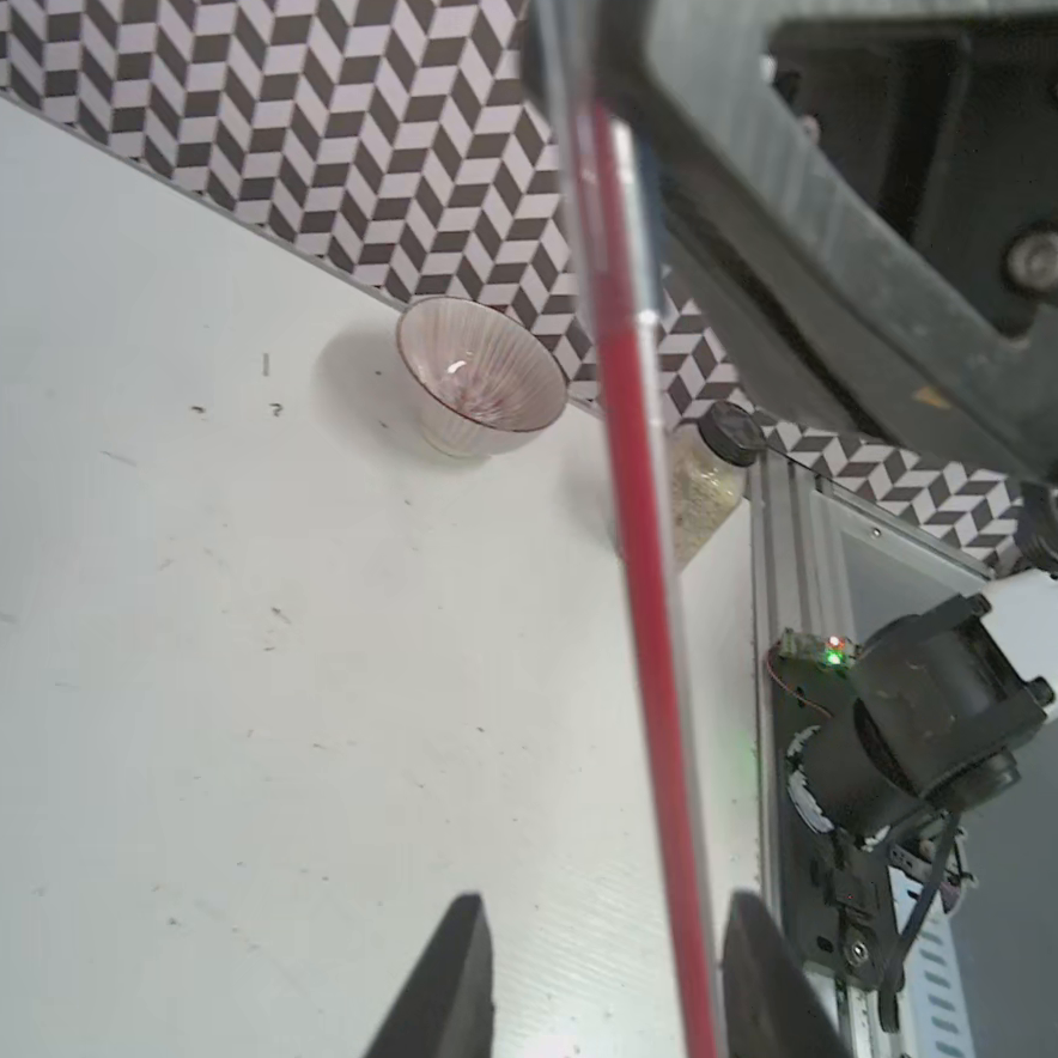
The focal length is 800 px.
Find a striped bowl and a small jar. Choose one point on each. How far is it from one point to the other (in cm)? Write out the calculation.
Striped bowl: at (480, 365), depth ≈ 55.2 cm
Small jar: at (704, 494), depth ≈ 50.9 cm
Gap across the image ≈ 16.7 cm
Depth gap = 55.2 − 50.9 = 4.3 cm
Distance = √(gap across the image² + depth gap²) = √(16.7² + 4.3²) = 17.2 cm
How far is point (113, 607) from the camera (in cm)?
36.5
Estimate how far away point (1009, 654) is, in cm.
39.3
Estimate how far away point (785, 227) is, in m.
0.080
